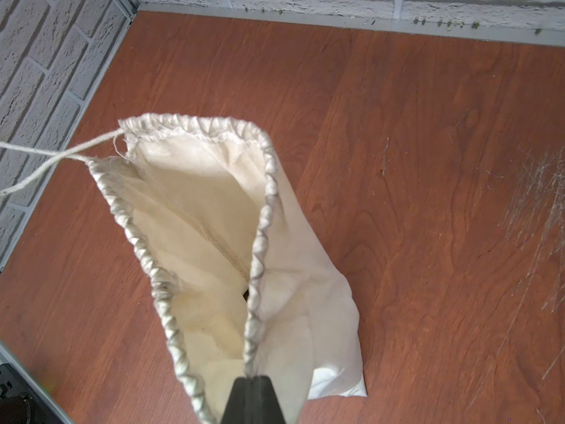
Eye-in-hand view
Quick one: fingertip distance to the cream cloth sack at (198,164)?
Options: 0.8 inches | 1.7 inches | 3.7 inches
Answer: 3.7 inches
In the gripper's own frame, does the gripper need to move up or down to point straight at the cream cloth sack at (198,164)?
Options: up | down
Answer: up
